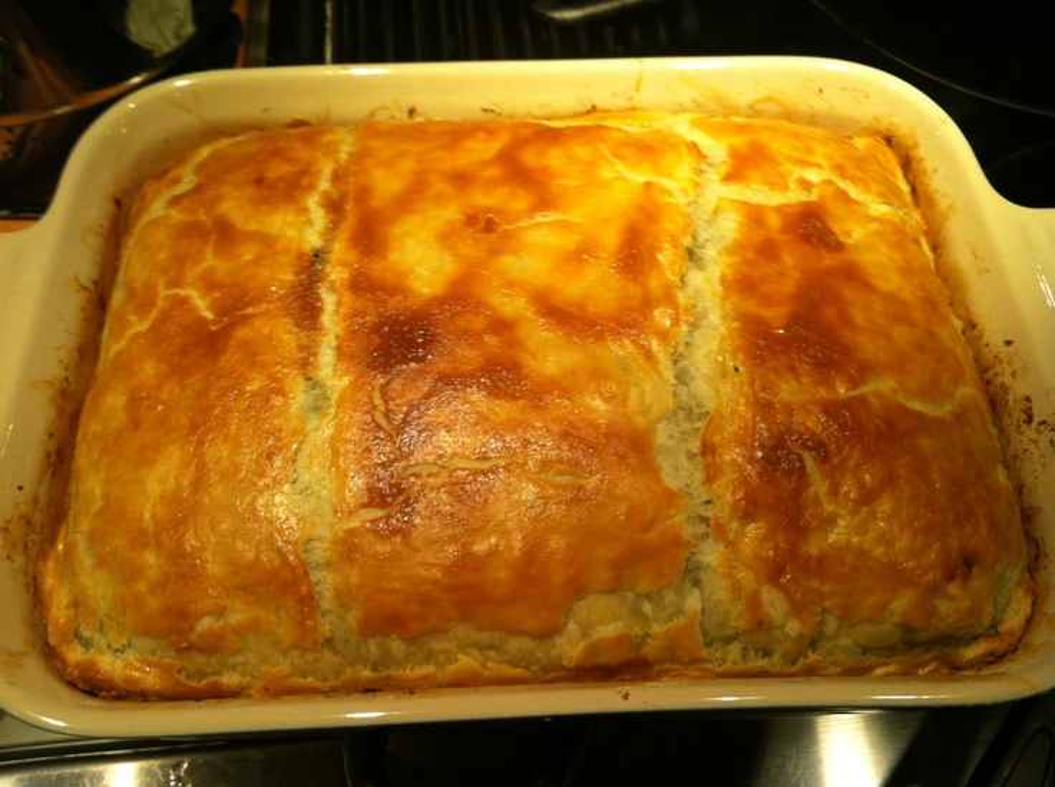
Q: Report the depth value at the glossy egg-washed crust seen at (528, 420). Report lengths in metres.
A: About 0.337 m.
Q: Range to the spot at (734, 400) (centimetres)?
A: About 34.5 cm.
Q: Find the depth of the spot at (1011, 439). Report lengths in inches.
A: About 14.4 in.
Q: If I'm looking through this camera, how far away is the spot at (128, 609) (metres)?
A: About 0.329 m.
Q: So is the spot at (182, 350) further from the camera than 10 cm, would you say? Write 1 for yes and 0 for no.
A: 1
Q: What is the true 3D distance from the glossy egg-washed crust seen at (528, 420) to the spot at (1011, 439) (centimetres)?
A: About 17.6 cm.
